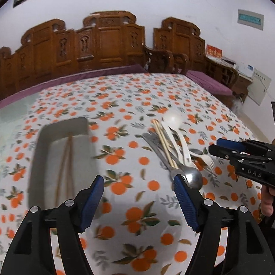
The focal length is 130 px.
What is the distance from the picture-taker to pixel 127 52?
109.0cm

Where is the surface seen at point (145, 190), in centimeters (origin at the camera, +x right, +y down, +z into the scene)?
(1.4, 9.3, 21.7)

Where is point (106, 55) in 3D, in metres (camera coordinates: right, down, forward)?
(-0.300, -0.794, 1.056)

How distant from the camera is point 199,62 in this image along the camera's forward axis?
1.292m

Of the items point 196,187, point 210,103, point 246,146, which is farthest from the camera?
point 210,103

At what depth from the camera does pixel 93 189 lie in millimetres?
91

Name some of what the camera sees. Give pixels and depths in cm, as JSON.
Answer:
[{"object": "grey rectangular metal tray", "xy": [38, 152], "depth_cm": 20.8}, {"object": "shiny metal spoon", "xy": [192, 176], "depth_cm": 22.5}]

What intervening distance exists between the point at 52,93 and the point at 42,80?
813 mm

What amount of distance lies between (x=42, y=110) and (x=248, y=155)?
59.0 cm

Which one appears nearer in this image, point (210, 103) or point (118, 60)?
point (210, 103)

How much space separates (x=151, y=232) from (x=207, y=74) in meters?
1.703

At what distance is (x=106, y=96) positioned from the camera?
1.493 ft

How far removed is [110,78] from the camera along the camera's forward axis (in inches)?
23.42

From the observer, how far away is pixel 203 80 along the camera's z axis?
3.321 feet

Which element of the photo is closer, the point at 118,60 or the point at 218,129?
the point at 218,129

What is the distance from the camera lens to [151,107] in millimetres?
410

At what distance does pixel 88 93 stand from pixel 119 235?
48.2 centimetres

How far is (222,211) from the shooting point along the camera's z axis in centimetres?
5.9
